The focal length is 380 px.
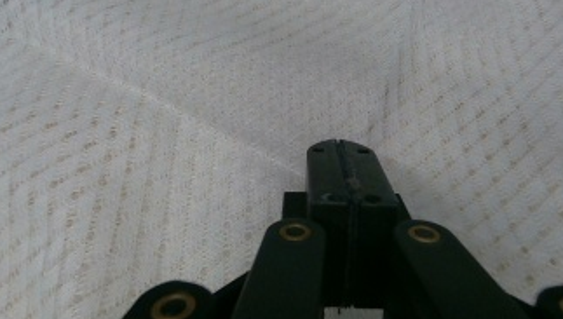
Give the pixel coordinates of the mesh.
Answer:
(192, 108)

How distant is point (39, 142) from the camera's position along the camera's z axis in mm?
125

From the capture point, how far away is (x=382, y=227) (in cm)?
7.6

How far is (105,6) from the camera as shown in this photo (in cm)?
14.4

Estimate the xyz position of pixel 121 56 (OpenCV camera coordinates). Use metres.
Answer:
(-0.059, -0.038, 0.140)

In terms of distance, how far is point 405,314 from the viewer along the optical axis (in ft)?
0.22

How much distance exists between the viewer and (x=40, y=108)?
0.428ft

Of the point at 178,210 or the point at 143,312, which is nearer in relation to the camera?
the point at 143,312

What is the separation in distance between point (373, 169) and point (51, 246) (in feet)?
0.31

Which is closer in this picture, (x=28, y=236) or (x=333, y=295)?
(x=333, y=295)

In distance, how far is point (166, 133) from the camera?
131 millimetres

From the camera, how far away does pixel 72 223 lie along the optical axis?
11.6cm

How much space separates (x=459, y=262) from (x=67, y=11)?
153 mm

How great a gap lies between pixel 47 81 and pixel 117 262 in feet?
0.26

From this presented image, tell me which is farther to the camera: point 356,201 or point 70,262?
point 70,262

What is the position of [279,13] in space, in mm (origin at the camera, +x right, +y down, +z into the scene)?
(-1, -58, 148)

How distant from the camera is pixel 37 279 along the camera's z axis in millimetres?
111

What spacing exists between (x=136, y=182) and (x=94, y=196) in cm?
1.3
